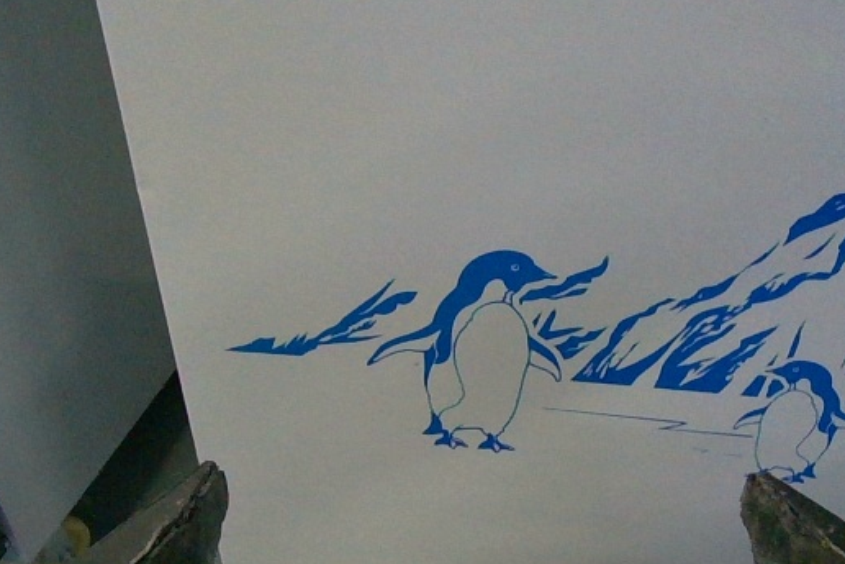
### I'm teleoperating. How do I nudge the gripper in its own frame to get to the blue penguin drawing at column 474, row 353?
right by 0.019 m, down by 0.109 m, forward by 0.232 m

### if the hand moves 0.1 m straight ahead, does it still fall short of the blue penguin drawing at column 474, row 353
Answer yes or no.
yes

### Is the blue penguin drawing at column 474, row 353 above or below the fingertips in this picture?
above

